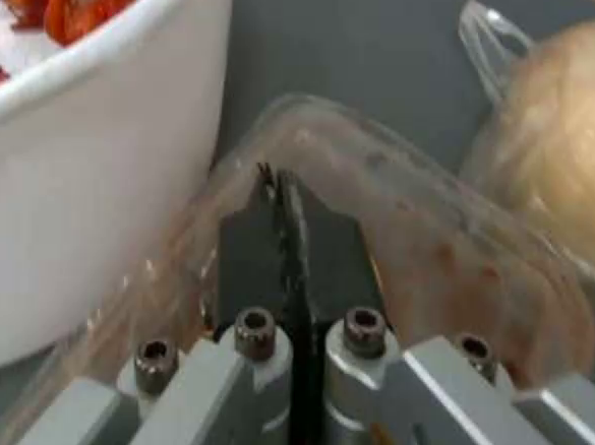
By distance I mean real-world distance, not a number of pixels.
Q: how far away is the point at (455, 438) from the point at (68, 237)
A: approximately 11.0 cm
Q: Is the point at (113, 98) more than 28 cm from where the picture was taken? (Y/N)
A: N
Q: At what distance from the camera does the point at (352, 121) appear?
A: approximately 21.9 cm
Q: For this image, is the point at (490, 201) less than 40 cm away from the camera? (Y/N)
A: Y
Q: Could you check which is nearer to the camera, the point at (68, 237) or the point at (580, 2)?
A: the point at (68, 237)
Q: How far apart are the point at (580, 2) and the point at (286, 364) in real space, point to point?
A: approximately 24.9 cm
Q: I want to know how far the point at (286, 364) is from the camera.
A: approximately 8.9 cm
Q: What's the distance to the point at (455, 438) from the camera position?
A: approximately 7.1 cm
